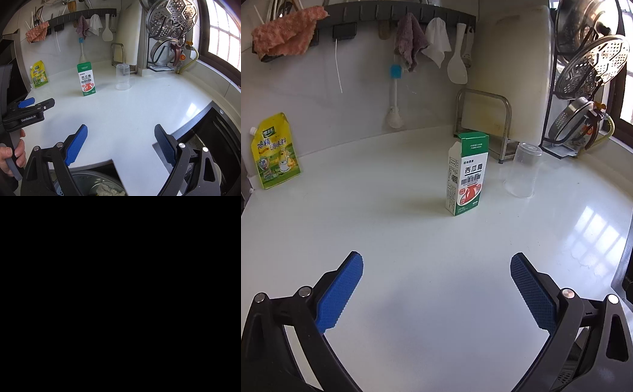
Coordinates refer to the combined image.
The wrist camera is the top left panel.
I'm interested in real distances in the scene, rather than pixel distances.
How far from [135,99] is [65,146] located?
0.922 ft

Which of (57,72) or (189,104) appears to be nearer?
(189,104)

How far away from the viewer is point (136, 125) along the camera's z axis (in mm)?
240

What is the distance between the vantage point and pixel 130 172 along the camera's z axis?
146 millimetres

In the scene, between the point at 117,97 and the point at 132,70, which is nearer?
the point at 117,97

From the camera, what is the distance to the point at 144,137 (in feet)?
0.685

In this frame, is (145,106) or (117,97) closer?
(145,106)

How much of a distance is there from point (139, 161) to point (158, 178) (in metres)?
0.059

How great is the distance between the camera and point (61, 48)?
17.05 inches

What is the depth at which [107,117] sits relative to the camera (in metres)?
0.262

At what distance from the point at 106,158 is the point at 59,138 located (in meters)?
0.141

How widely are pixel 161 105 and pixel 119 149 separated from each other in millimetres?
199

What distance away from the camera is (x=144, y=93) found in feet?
1.149

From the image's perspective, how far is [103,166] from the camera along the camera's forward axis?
192 mm

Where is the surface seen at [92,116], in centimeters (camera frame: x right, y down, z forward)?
(-8.7, 4.1, 26.5)

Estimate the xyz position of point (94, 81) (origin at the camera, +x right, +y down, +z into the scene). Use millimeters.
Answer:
(-130, -105, 438)

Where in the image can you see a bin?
[93, 178]

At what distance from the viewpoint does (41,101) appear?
1.091ft
